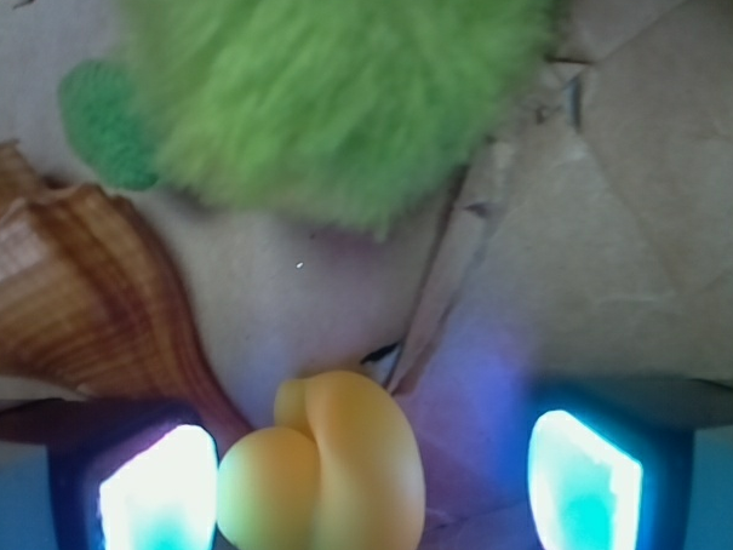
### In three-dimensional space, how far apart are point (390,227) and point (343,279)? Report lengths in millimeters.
11mm

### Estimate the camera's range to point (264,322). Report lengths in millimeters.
66mm

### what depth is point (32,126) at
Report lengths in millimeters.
62mm

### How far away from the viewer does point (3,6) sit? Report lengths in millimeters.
59mm

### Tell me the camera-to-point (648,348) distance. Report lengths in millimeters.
66mm

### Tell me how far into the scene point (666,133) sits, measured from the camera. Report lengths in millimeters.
62mm

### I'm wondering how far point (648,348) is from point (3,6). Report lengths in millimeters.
128mm

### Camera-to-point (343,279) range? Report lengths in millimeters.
66mm

